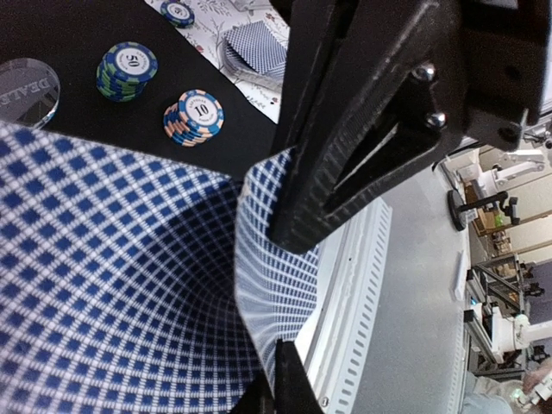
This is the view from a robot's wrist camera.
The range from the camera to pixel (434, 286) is 452 millimetres.
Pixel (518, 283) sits 2207 millimetres from the camera.
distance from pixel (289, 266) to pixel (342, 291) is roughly 210 millimetres
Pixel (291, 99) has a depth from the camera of 80 millimetres.
